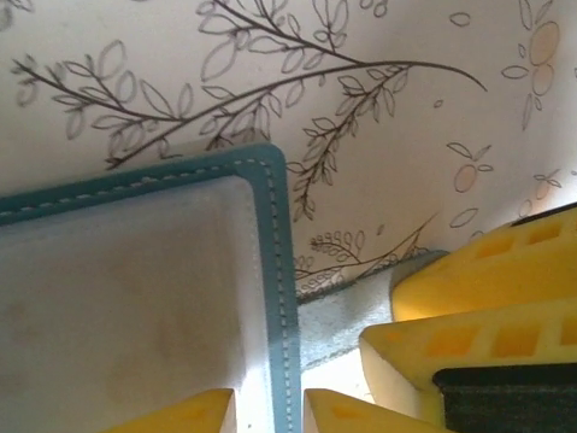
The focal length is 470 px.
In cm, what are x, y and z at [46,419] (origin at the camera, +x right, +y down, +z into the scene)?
(-4.2, 3.5, 7.8)

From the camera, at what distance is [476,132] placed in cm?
13.1

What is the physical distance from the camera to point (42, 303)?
0.07 m

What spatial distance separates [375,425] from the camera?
0.07m

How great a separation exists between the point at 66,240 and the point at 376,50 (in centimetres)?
7.5

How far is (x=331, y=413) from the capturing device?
0.08 metres

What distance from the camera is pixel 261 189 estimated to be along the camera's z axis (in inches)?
3.84

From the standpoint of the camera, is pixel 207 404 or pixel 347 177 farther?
pixel 347 177

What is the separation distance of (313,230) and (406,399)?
43 mm

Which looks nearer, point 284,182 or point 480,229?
point 284,182

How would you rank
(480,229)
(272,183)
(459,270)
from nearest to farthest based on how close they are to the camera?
(272,183) → (459,270) → (480,229)

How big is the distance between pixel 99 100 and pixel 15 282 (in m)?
0.03

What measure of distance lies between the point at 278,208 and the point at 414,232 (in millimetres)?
47

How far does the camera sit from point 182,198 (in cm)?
8.6

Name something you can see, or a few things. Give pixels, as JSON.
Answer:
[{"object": "clear sleeve", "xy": [77, 321]}]

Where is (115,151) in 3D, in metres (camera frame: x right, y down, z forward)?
(-0.031, -0.011, 0.081)

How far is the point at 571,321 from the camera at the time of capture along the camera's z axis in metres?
0.08

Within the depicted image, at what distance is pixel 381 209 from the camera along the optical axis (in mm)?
121
